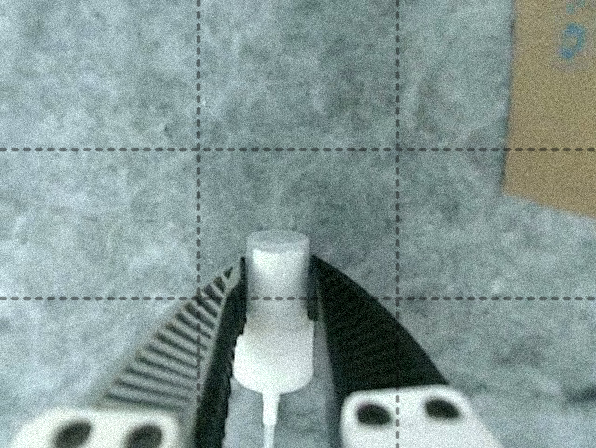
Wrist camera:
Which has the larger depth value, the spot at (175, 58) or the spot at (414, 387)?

the spot at (175, 58)

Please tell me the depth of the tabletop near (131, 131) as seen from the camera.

0.114 metres

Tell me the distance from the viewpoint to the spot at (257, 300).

0.116 metres

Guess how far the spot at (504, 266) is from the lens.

0.126 metres

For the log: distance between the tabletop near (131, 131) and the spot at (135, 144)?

0.004 metres

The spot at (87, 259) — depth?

0.121 metres

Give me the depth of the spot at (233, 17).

0.108 metres

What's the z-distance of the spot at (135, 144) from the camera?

0.115 metres

